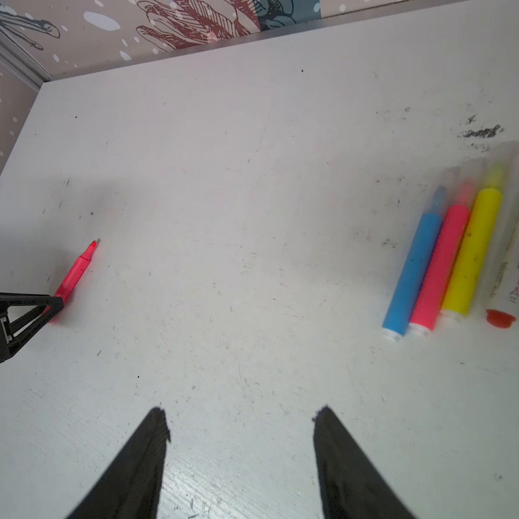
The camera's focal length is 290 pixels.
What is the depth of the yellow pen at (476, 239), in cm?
22.1
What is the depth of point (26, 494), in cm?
33.1
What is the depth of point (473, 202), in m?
0.22
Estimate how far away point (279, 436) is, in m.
0.24
